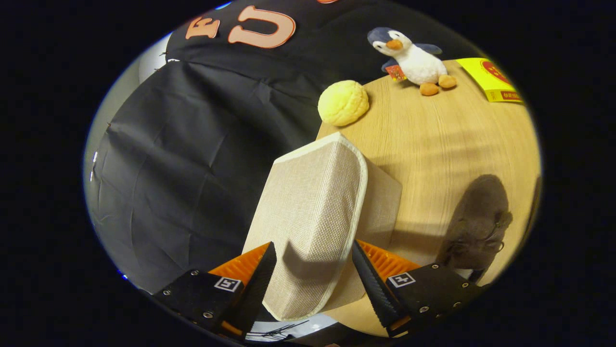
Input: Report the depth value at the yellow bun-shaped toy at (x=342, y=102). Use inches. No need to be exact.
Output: roughly 15 in
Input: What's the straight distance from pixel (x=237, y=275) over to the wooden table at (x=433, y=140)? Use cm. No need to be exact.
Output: roughly 37 cm
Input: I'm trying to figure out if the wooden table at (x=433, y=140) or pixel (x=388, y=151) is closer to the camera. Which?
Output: the wooden table at (x=433, y=140)
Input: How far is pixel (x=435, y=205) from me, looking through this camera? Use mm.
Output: roughly 203 mm
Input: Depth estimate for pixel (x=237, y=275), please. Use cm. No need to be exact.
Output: roughly 8 cm
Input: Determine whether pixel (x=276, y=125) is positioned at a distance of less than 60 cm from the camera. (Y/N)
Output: N
